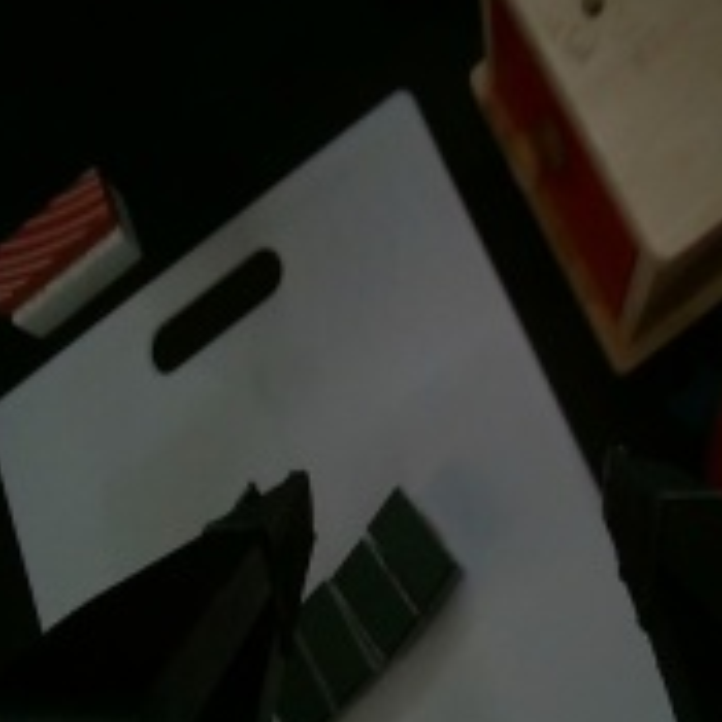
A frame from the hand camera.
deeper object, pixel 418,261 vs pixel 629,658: pixel 418,261
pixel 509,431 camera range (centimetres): 30.6
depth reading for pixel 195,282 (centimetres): 36.5
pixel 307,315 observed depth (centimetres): 34.5
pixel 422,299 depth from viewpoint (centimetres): 33.0
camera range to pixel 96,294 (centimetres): 37.8
